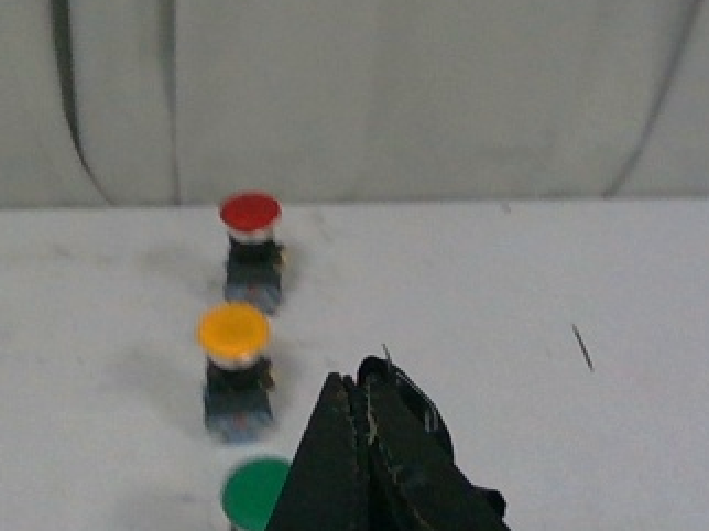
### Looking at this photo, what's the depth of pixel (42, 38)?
54.7 centimeters or so.

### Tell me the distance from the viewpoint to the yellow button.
It's about 45.2 centimeters away.

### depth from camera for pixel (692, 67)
Looks like 61.6 centimeters.

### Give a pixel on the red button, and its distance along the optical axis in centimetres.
(252, 241), 54.9 centimeters

